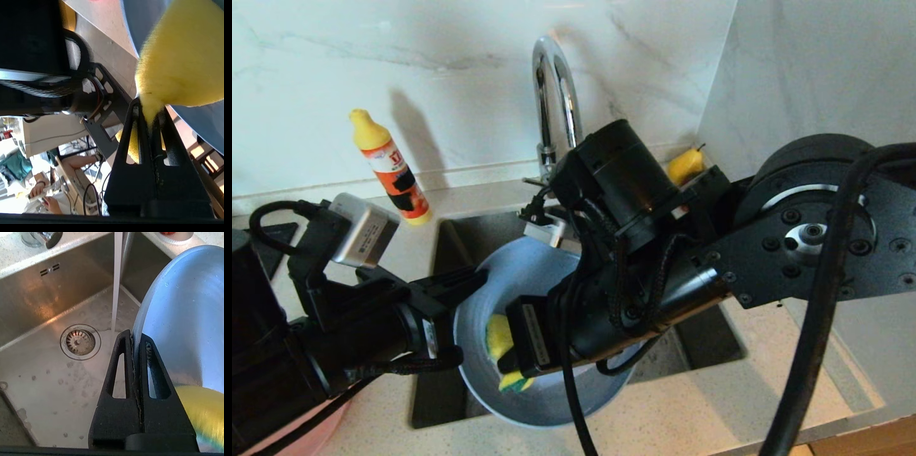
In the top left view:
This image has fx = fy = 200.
Between the point at (68, 200) and the point at (73, 101), the one that comes first in depth is the point at (73, 101).
Between the point at (5, 156) and the point at (99, 128), the one that comes first in depth is the point at (99, 128).
The distance from the camera to the point at (13, 182) is 4.25 m.
Straight-line distance, the point at (99, 128) to the point at (5, 156): 4.28 m.
